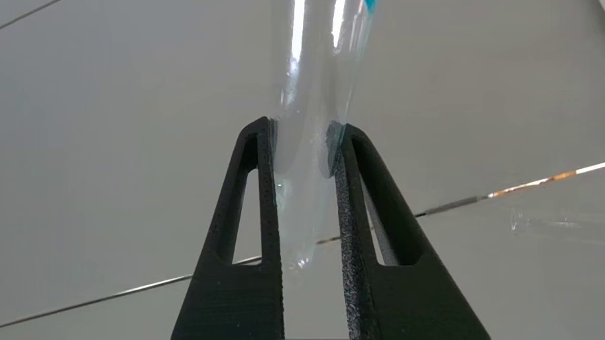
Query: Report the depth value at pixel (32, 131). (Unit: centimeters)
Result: About 50 cm
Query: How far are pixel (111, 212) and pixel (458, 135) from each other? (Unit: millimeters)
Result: About 378 mm
